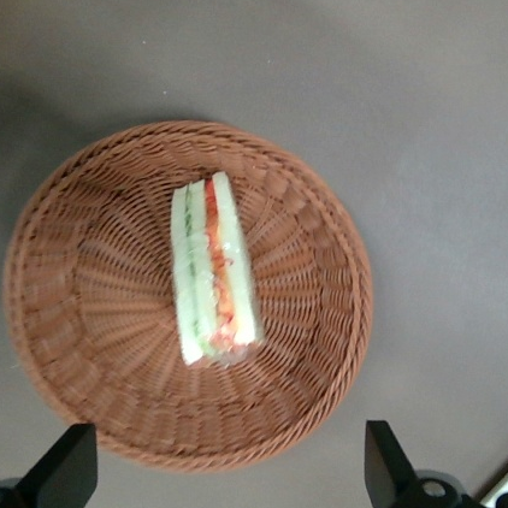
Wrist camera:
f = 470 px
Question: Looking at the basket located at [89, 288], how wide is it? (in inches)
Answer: I'd put it at 11 in.

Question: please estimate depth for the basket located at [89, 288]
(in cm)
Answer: It's roughly 41 cm from the lens.

